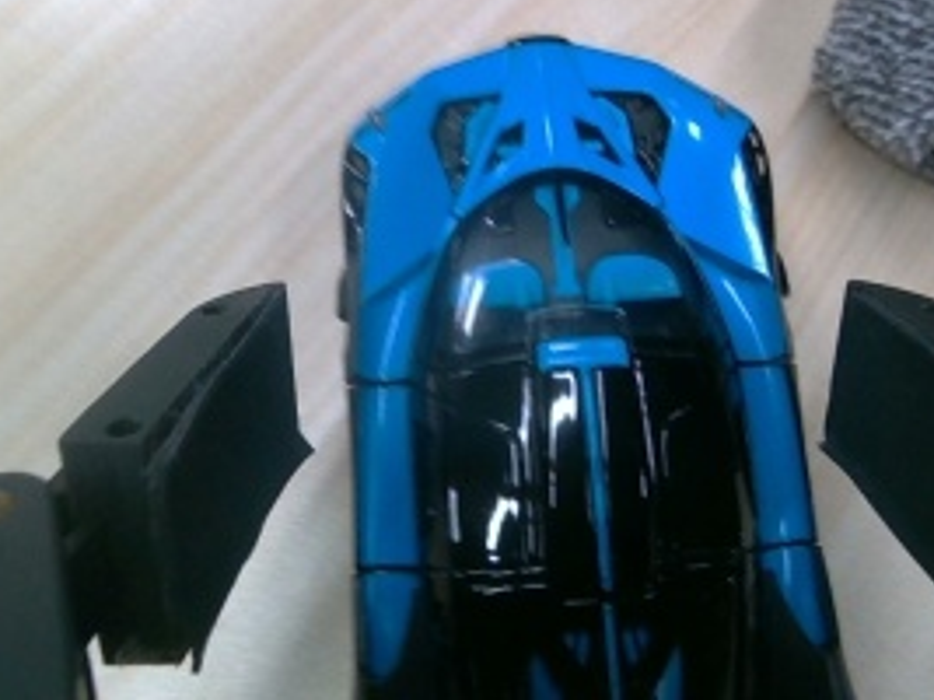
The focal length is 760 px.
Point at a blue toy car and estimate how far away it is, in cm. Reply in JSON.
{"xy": [592, 554], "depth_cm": 8.5}
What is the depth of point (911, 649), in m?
0.118
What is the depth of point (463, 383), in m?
0.100
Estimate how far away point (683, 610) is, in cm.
8.1
